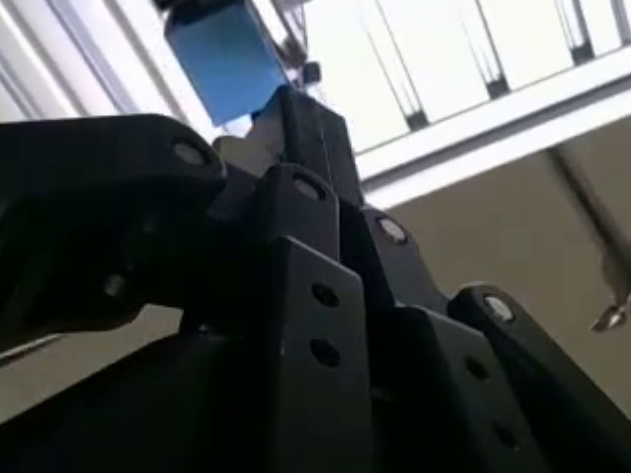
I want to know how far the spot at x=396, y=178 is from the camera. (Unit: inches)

It's 15.1 in away.

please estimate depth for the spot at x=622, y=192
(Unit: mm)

1178 mm, roughly.

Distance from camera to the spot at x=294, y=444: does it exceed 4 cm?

yes

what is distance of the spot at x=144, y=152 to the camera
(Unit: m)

The camera is 0.103 m from the spot at x=144, y=152.

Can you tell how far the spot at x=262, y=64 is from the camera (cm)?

It's 17.8 cm away.

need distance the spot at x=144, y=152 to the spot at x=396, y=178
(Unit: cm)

Straight line: 28.8 cm.

